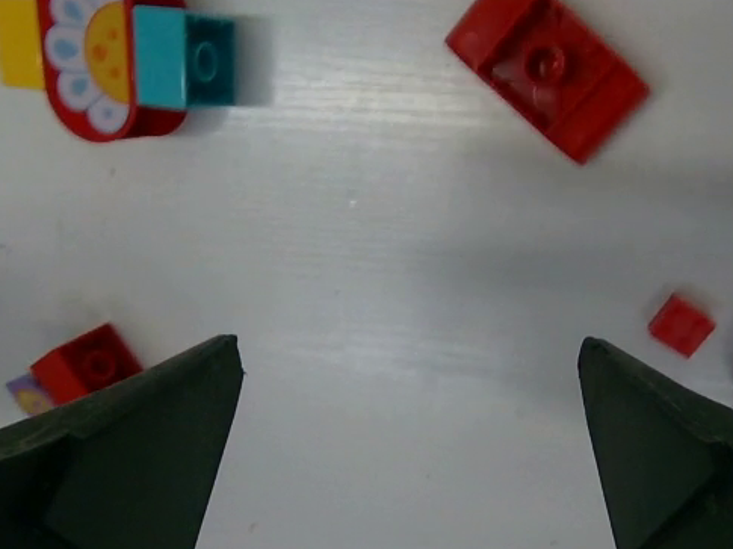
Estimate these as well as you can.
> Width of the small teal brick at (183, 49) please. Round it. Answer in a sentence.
In reality, the small teal brick at (183, 49) is 3 centimetres wide.
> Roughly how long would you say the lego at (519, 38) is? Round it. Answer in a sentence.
The longest measurement of the lego at (519, 38) is around 6 centimetres.
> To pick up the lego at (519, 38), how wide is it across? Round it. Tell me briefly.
In reality, the lego at (519, 38) is 3 centimetres wide.
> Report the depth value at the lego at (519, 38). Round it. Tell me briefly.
The scene depth at the lego at (519, 38) is 18 centimetres.
